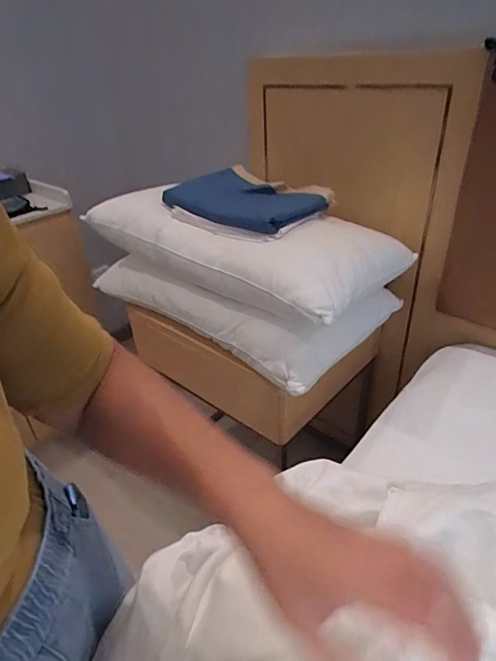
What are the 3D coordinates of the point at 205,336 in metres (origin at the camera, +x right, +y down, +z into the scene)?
(-0.099, 0.015, 1.018)

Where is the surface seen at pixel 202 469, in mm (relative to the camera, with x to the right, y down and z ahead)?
(-32, 97, 304)

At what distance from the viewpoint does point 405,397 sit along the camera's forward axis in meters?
0.907

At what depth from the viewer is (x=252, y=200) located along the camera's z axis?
992mm

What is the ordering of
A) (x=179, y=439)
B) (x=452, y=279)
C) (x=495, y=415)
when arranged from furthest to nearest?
1. (x=452, y=279)
2. (x=495, y=415)
3. (x=179, y=439)

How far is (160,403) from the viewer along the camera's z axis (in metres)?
0.342

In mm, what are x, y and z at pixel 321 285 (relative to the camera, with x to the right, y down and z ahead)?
(132, -82, 781)

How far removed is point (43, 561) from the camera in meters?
0.340

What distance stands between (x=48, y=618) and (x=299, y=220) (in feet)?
2.591

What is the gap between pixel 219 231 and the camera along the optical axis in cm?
91.7

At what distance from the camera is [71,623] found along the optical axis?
0.354 metres

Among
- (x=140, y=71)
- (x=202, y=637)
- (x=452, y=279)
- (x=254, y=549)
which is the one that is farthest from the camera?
(x=140, y=71)

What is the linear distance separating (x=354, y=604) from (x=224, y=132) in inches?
50.71

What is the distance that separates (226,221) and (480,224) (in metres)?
0.566

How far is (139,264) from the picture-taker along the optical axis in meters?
1.156

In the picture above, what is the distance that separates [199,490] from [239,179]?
2.899 feet

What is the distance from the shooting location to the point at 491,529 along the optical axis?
1.486 ft

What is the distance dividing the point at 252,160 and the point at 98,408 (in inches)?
42.28

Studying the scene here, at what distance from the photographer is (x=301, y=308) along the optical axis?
2.451ft

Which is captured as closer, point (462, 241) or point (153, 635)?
point (153, 635)

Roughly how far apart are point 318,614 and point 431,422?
2.240ft

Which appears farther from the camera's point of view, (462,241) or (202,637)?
(462,241)

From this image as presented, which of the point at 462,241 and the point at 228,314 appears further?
the point at 462,241
